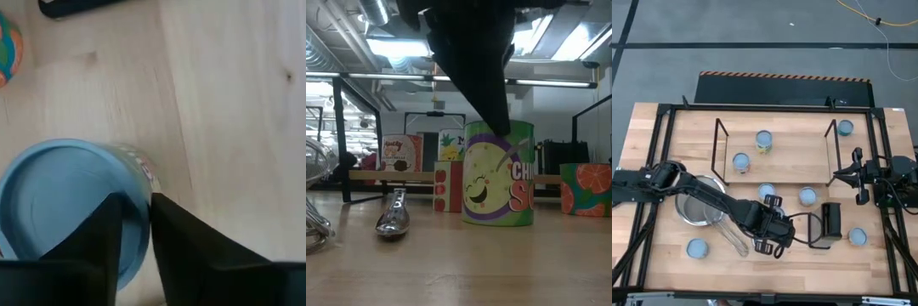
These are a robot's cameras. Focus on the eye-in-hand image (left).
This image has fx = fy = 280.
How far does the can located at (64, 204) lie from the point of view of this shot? About 10.7 centimetres.
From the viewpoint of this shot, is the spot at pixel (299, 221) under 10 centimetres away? No.
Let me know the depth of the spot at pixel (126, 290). About 18.7 centimetres.
